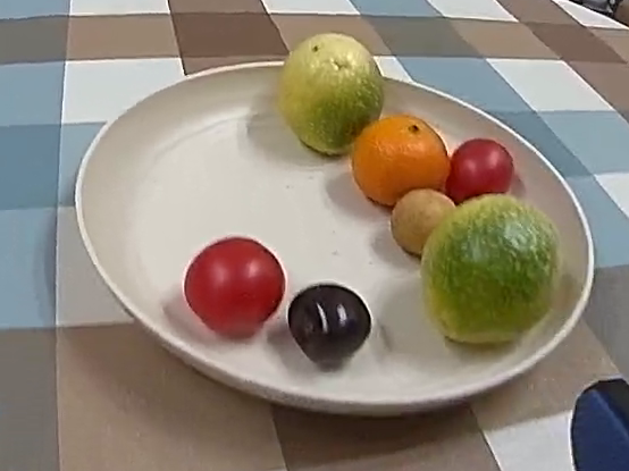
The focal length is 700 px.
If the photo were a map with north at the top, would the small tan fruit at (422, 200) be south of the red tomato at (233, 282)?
no
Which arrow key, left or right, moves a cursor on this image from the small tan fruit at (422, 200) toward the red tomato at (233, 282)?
left
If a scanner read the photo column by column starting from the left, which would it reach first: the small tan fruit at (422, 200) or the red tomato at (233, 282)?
the red tomato
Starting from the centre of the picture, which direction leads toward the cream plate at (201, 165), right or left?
left
